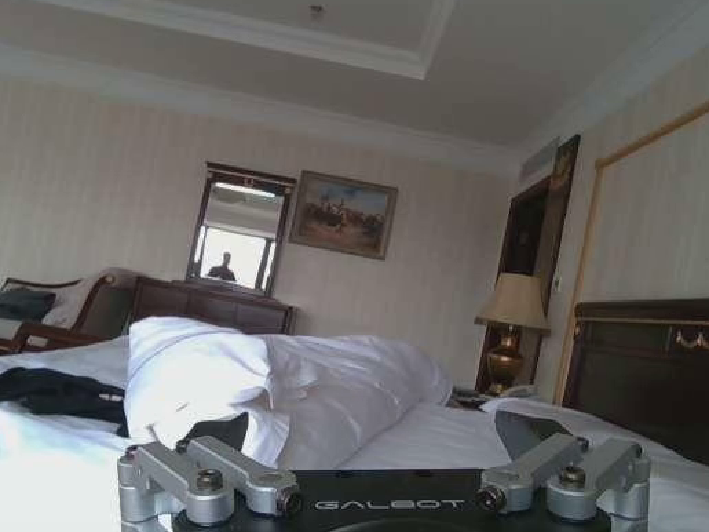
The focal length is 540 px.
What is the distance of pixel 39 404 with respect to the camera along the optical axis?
0.96 meters

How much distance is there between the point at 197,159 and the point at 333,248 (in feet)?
4.40

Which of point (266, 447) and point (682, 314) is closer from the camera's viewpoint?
point (266, 447)

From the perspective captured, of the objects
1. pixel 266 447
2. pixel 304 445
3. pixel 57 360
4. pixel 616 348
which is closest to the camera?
pixel 266 447

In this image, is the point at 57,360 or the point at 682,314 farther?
the point at 682,314

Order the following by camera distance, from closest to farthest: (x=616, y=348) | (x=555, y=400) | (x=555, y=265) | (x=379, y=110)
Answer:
(x=616, y=348) < (x=555, y=400) < (x=555, y=265) < (x=379, y=110)

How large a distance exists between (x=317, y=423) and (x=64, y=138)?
4.29 metres

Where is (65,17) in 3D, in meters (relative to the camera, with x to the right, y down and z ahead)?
(-1.949, -1.673, 3.696)

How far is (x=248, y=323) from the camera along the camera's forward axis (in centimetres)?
392.5

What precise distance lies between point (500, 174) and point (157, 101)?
289.3cm

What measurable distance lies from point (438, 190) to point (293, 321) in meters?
1.61

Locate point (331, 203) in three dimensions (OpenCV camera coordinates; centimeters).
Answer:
(-19.4, -50.9, 449.2)

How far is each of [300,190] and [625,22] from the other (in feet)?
8.46

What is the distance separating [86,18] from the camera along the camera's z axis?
3.66 metres

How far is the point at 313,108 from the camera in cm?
447.8

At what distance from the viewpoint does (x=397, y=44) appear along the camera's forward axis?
3483 mm

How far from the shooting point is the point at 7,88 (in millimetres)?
4461

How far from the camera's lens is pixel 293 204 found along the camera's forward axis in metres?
4.48

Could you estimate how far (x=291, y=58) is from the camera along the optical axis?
3683mm

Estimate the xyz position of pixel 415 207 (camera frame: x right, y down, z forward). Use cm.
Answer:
(49.7, -47.7, 452.7)

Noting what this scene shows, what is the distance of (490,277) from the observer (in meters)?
4.50

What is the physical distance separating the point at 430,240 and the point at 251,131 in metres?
1.72
